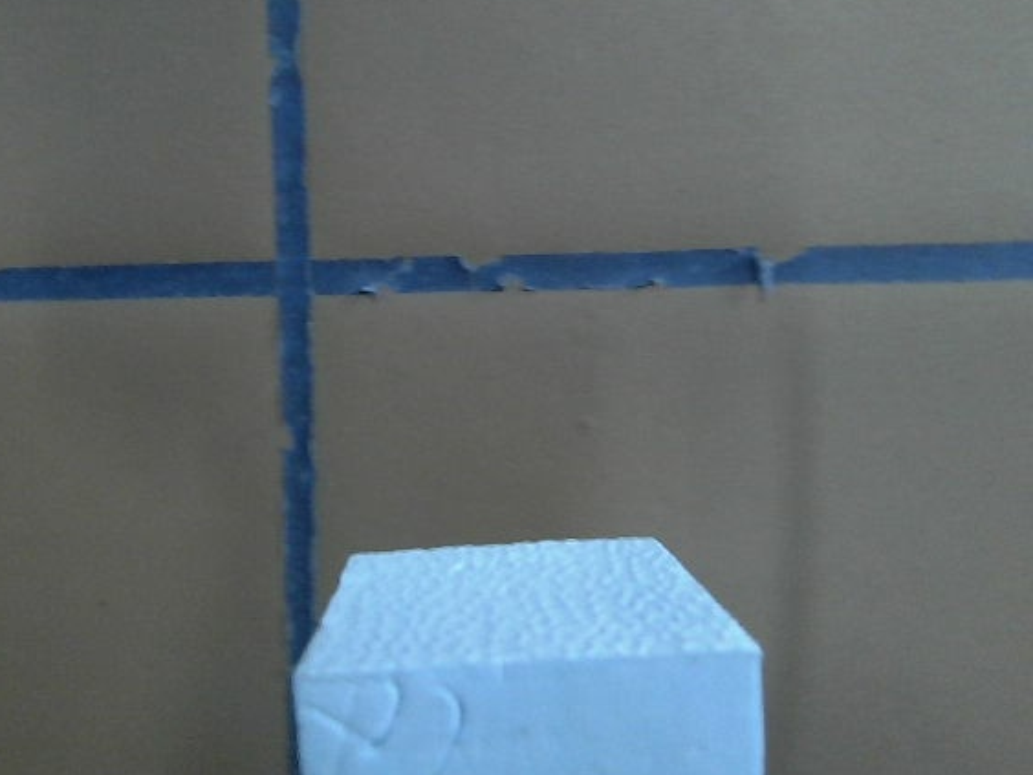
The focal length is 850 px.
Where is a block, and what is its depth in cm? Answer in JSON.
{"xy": [550, 658], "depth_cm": 9.6}
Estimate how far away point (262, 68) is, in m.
0.240
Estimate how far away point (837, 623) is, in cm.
22.1
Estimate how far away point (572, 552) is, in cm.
13.3
